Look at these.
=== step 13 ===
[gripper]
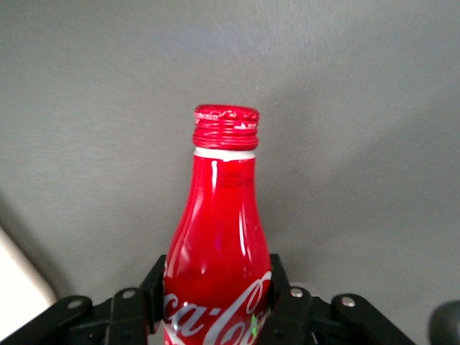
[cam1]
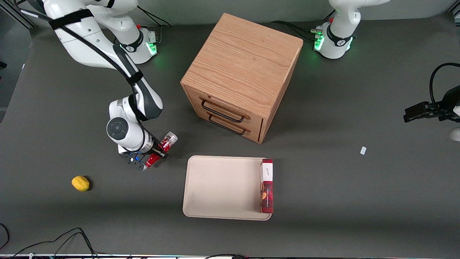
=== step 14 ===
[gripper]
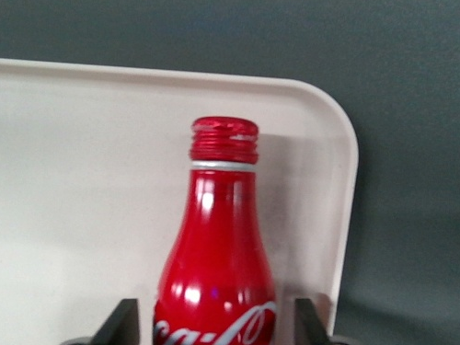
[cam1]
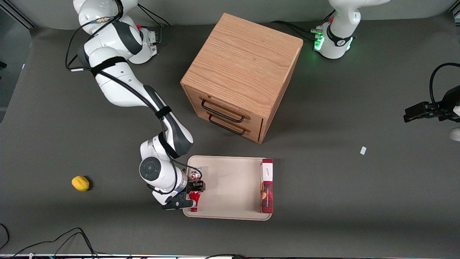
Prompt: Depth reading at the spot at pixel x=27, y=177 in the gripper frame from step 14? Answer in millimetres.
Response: 204 mm

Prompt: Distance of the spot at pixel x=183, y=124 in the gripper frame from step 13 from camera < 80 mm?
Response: No

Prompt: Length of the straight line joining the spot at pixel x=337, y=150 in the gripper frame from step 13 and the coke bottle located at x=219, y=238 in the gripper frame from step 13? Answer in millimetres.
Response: 112 mm

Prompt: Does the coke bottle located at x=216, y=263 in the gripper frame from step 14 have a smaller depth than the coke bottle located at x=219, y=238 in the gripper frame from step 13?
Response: No

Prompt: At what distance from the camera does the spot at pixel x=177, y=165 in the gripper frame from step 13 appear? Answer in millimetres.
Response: 183 mm

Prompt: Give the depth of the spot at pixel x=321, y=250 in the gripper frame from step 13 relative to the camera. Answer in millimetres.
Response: 193 mm

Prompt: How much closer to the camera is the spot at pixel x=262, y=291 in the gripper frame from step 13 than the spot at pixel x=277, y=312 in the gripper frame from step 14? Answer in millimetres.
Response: 59 mm

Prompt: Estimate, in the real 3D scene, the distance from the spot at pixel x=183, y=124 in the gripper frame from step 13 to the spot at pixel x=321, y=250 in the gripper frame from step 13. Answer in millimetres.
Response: 128 mm

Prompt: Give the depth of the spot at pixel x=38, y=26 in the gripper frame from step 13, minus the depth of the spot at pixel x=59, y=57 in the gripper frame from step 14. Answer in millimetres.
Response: -35 mm

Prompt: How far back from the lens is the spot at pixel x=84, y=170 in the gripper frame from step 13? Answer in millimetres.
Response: 184 mm

